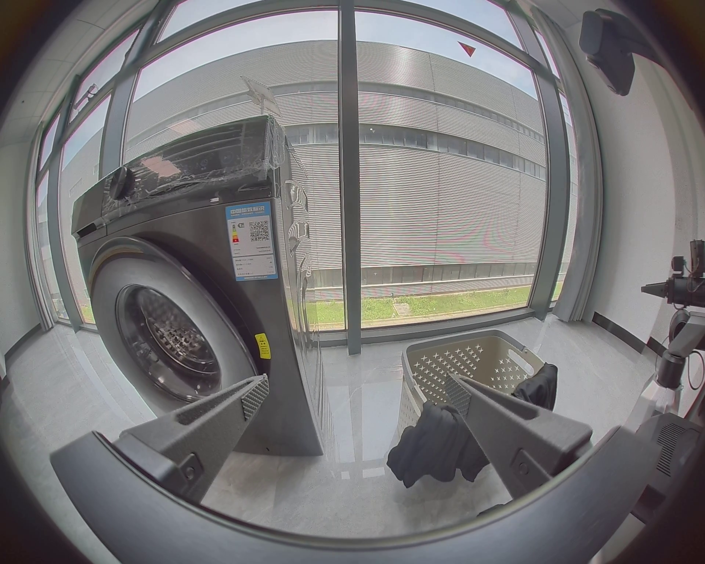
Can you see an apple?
nope
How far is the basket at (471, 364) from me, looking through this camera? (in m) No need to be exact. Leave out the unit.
0.55
